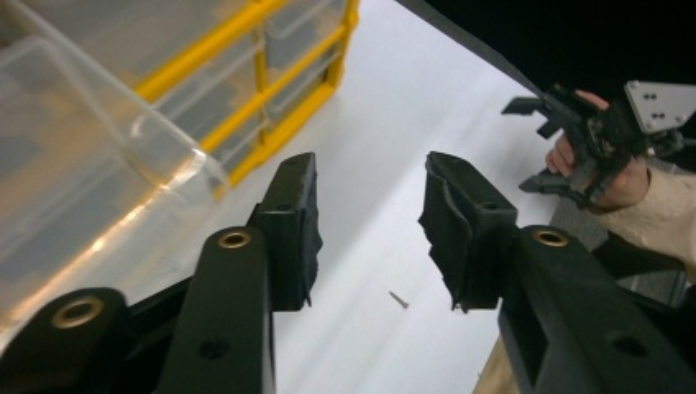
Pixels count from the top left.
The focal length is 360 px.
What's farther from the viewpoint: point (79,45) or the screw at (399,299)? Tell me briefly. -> The screw at (399,299), I'd say.
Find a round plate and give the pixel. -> I don't see any round plate in this image.
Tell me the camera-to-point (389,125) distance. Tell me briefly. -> Estimated at 47.9 centimetres.
